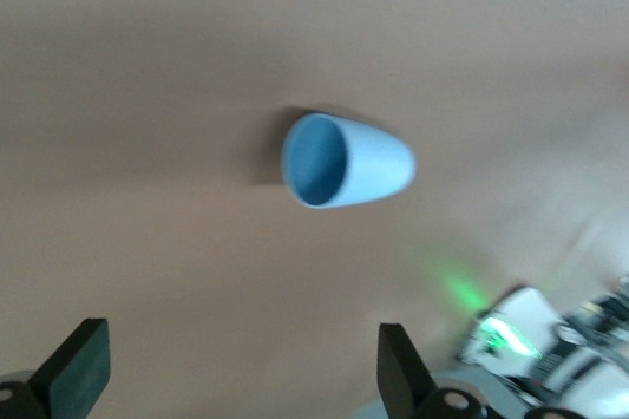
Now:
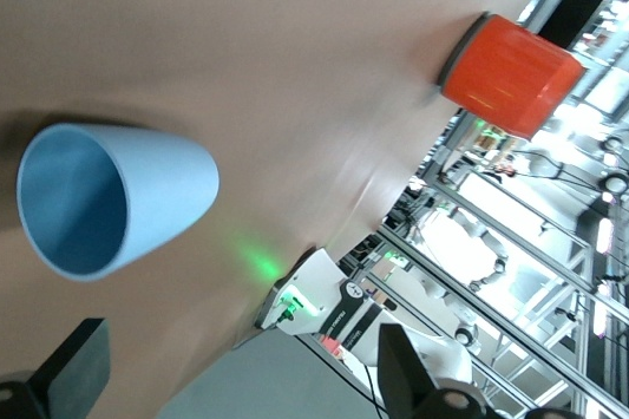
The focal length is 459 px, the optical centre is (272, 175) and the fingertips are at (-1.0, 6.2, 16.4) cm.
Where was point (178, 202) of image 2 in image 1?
[383, 175]
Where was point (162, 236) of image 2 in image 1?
[369, 196]
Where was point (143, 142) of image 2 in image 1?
[363, 129]
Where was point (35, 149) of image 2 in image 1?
[298, 126]
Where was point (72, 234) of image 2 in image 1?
[315, 184]
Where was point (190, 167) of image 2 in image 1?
[392, 152]
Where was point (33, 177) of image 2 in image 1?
[294, 146]
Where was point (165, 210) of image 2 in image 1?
[374, 178]
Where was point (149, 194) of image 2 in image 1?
[364, 161]
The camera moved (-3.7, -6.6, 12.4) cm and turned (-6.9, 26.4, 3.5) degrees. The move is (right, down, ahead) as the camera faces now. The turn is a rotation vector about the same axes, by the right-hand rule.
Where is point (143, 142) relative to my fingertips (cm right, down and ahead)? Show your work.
In image 1: (363, 129)
Lens distortion: small
With the camera's turn undone = (363, 129) rotated by (6.9, -26.4, -3.5) degrees = (142, 71)
Parallax in y = 71 − 142 = -71 px
Pixels from centre = 71 − 175 = -104 px
Depth = (focal length × move down − pixels from centre × move ahead) / parallax = (459 × (-6.6) − (-104) × 12.4) / (-71) = (-3029.4 − (-1289.6)) / (-71) = -1739.8 / (-71) = 24.5 cm
Right of the camera = (x − centre x) × depth / focal length = (143 − 272) × 24.5 / 459 = -6.9 cm
Down from the camera = (y − centre y) × depth / focal length = (142 − 175) × 24.5 / 459 = -1.8 cm
Offset = (right, down, depth) − fingertips = (-6.9, -1.8, 24.5) − (-1.0, 6.2, 16.4) = (-5.9, -8.0, 8.1) cm
Between the fingers? no
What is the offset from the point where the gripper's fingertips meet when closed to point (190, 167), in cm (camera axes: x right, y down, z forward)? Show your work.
In image 1: (392, 152)
Lens distortion: small
With the camera's turn undone = (392, 152) rotated by (6.9, -26.4, -3.5) degrees = (173, 95)
Parallax in y = 95 − 167 = -72 px
Pixels from centre = 95 − 175 = -80 px
Depth = (focal length × move down − pixels from centre × move ahead) / parallax = (459 × (-6.6) − (-80) × 12.4) / (-72) = (-3029.4 − (-992)) / (-72) = -2037.4 / (-72) = 28.3 cm
Right of the camera = (x − centre x) × depth / focal length = (190 − 272) × 28.3 / 459 = -5.1 cm
Down from the camera = (y − centre y) × depth / focal length = (167 − 175) × 28.3 / 459 = -0.5 cm
Offset = (right, down, depth) − fingertips = (-5.1, -0.5, 28.3) − (-1.0, 6.2, 16.4) = (-4.1, -6.7, 11.9) cm
Between the fingers? no
